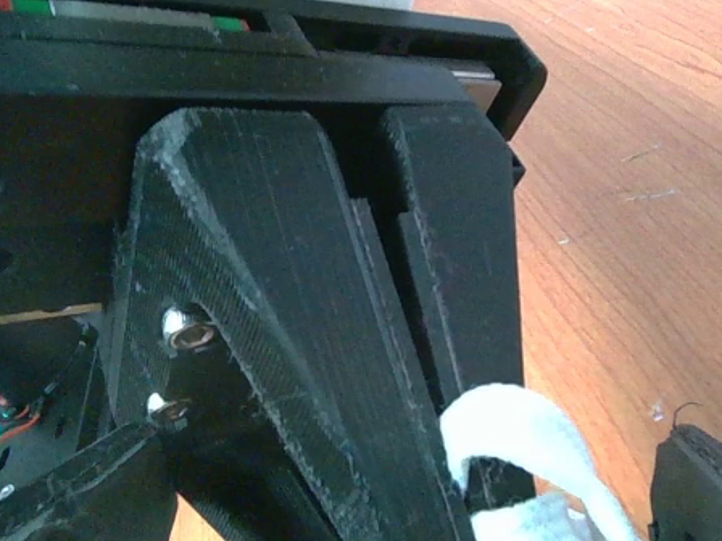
Prompt: Is the distance from the camera to the surface at column 611, row 364 greater than the distance to the surface at column 236, row 461? Reply YES or NO.
Response: YES

Prompt: Check: the surface at column 365, row 132 nearer than 20 centimeters to camera? Reply YES or NO.
Response: YES

Prompt: What's the distance to the surface at column 178, row 44 from the camera position? Measure in centimetres.
Response: about 7.4 centimeters

Prompt: Between the surface at column 626, row 78 and the surface at column 300, row 177, which is at greater depth?
Response: the surface at column 626, row 78

Prompt: How far from the camera would you say the surface at column 323, row 221 is? Measure in centimetres.
Response: about 7.1 centimeters

Prompt: How far apart, point to point, are the surface at column 611, row 364 and the surface at column 236, row 461? Measure in centimetres.
Response: about 16.5 centimeters

